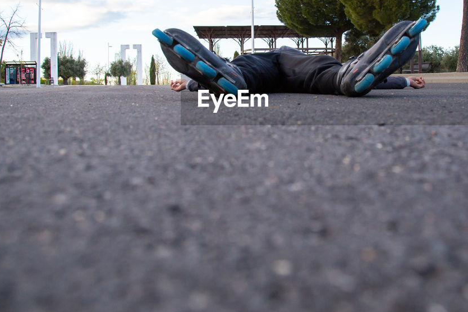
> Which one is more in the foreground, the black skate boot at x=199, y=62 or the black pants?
The black skate boot
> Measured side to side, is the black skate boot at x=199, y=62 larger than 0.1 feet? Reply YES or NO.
YES
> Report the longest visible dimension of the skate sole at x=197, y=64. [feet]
Around 1.0 feet
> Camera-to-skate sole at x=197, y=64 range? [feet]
Around 4.1 feet
